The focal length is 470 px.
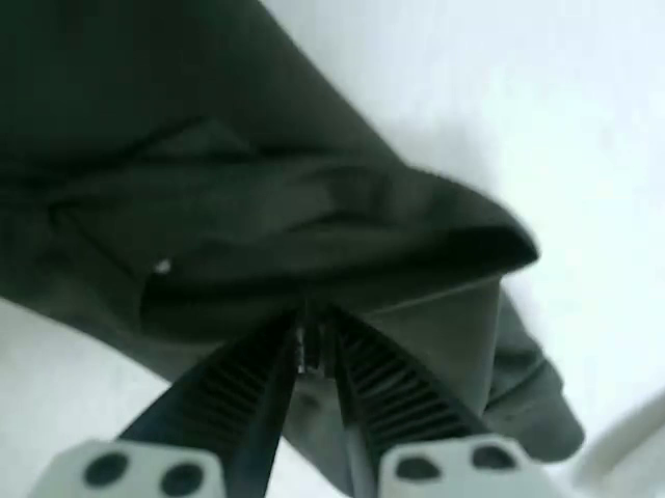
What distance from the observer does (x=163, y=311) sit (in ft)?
0.468

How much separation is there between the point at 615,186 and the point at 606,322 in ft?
0.154

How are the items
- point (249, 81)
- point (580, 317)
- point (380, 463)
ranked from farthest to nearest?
1. point (580, 317)
2. point (249, 81)
3. point (380, 463)

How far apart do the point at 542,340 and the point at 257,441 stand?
0.113 meters

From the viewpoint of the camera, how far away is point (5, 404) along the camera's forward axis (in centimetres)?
16.1

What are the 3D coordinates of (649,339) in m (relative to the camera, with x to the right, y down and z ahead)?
(0.106, 0.031, 0.163)

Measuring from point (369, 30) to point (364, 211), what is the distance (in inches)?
2.00

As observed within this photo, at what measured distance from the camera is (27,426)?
0.539 ft

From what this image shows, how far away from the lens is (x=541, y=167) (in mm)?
145

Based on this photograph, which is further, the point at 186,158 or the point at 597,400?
the point at 597,400

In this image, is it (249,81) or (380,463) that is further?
(249,81)

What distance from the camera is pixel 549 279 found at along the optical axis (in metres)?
0.155

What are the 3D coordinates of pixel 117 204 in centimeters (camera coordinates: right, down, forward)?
(-6.4, -1.3, 13.4)

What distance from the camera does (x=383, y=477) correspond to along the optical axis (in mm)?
71

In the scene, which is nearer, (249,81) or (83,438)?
(249,81)

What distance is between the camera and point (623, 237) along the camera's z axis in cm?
15.2

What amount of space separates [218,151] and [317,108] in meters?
0.031

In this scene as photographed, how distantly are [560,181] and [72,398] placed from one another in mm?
177

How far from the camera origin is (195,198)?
13.3cm

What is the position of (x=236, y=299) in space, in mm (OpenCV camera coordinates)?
(-33, 15, 143)

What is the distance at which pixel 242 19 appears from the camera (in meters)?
0.126

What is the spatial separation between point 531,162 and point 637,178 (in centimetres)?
3.4

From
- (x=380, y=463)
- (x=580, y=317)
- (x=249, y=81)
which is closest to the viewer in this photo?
(x=380, y=463)
